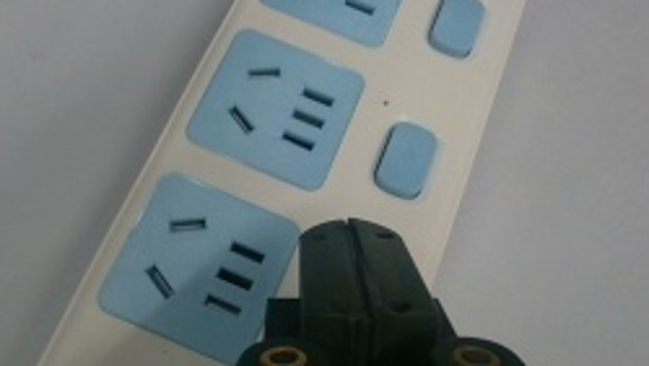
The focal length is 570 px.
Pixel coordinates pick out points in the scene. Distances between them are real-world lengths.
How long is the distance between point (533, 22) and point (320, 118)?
99mm

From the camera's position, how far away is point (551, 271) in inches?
6.43

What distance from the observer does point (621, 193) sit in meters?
0.18

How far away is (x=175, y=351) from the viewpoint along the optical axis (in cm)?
11.2

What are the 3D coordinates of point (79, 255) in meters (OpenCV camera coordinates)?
(-0.065, 0.019, 0.145)

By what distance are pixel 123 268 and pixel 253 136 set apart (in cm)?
4.2

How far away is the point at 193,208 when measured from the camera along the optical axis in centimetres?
12.3

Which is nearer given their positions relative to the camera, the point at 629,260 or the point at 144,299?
the point at 144,299

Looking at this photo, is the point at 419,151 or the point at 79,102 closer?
the point at 419,151

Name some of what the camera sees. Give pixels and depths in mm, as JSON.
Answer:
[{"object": "power strip", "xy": [289, 164], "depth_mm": 130}]

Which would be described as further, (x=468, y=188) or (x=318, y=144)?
(x=468, y=188)

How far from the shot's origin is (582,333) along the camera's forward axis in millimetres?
158

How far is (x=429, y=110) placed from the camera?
14.0cm

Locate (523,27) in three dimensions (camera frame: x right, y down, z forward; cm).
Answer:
(6.5, -5.1, 19.3)

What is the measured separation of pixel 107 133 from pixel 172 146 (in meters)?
0.04

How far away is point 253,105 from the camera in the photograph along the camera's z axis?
134 mm

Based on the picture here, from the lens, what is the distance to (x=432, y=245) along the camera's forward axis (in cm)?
12.8

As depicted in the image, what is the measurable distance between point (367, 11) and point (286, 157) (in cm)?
4.6
